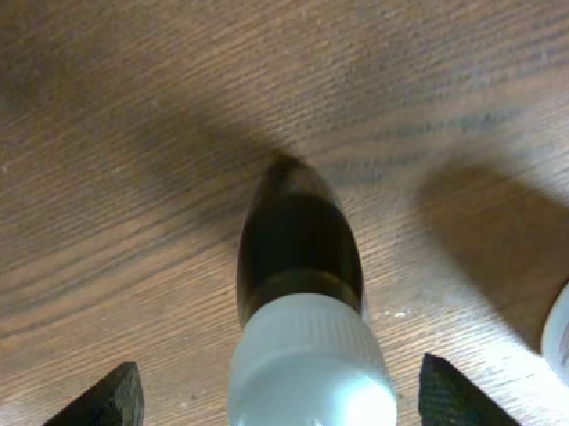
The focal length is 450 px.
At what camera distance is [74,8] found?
0.162 metres

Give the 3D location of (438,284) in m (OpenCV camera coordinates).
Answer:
(0.064, 0.030, 0.191)

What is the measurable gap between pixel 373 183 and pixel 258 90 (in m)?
0.057

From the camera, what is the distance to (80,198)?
0.594ft

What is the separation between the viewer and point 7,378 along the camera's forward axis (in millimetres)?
204

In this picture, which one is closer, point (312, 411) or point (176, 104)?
point (312, 411)

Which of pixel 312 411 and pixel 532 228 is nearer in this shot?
pixel 312 411

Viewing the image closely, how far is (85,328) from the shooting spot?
0.197 meters

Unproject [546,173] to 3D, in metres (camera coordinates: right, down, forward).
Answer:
(0.101, -0.015, 0.178)

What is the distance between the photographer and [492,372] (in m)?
0.202

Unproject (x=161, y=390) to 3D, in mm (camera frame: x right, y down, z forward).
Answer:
(-23, 33, 82)

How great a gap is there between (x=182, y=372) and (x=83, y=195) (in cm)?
9.1

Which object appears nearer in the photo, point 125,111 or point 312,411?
point 312,411

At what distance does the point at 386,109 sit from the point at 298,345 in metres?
0.120

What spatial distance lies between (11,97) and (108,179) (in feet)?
0.157

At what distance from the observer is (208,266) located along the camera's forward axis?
18.9cm

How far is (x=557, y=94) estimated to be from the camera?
170 mm

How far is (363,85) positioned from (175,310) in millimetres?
121

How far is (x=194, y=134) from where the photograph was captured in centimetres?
17.4

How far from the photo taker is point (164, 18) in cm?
16.3

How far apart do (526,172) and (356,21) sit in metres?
0.087
